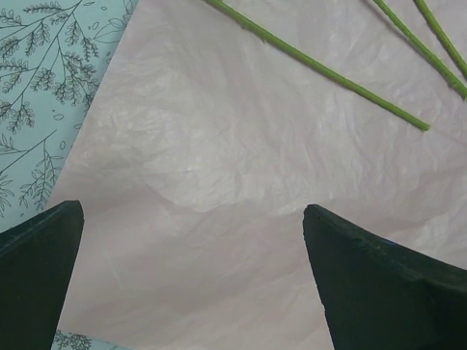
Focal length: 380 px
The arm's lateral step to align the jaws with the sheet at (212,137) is 1.4 centimeters to the right.
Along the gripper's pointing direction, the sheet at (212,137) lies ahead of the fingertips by 12.4 centimeters.
